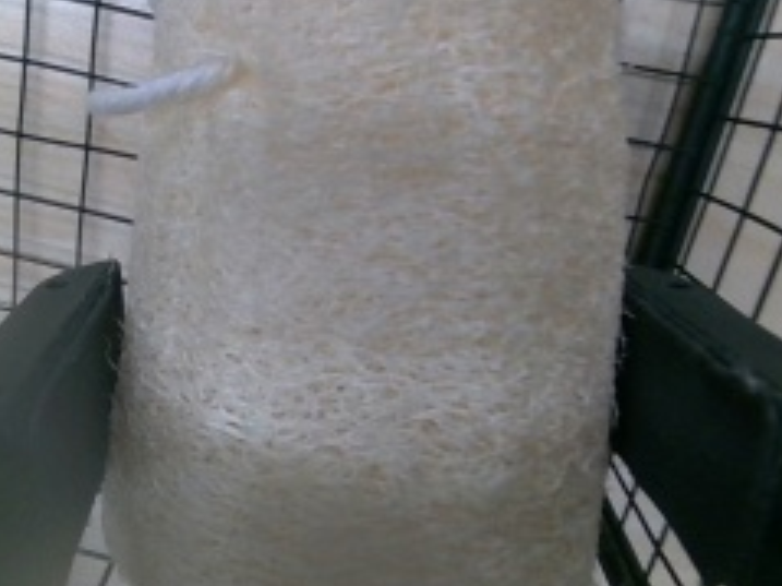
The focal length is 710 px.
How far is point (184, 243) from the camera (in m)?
0.067
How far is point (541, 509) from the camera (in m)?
0.064
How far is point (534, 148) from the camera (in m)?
0.059
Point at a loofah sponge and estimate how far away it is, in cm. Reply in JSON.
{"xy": [355, 495], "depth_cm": 6.2}
